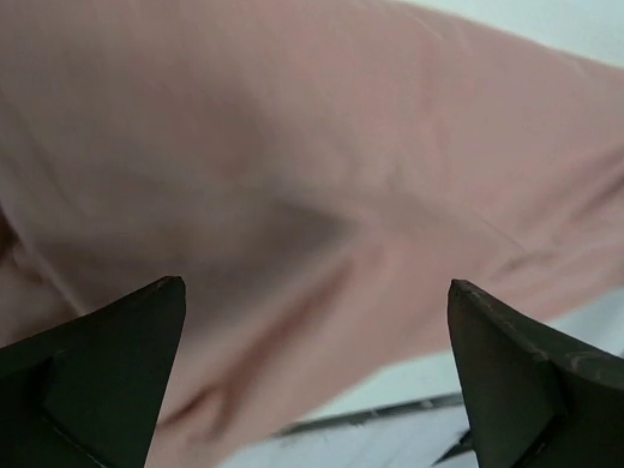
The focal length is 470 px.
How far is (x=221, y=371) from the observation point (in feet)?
0.76

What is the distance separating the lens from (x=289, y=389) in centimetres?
26.4

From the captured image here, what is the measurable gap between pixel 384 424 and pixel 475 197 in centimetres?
22.7

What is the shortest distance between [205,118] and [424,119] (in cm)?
9.3

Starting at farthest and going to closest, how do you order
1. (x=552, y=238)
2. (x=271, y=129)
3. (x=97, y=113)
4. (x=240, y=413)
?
(x=552, y=238) → (x=240, y=413) → (x=271, y=129) → (x=97, y=113)

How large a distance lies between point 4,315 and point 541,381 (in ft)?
0.51

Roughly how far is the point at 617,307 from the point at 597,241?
0.24 m

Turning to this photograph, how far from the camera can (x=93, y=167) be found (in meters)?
0.14

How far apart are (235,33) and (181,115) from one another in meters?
0.03

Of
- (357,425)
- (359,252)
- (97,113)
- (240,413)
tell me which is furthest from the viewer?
(357,425)

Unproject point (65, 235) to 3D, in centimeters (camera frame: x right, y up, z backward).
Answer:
(-7.7, -0.1, -15.0)

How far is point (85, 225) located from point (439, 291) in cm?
20.7

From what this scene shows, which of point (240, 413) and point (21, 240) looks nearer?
point (21, 240)

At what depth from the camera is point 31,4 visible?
4.42 inches

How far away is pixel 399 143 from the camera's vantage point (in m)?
0.19

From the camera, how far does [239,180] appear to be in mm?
168

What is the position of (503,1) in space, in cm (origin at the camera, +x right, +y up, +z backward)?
(7.5, 9.1, -18.1)

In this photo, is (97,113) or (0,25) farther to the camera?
(97,113)

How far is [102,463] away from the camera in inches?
3.92

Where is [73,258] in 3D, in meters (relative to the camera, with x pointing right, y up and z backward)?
(-0.077, -0.008, -0.155)

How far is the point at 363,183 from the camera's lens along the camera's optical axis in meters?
0.20

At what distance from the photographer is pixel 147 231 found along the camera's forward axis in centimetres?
16.4

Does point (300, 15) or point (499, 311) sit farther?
point (300, 15)
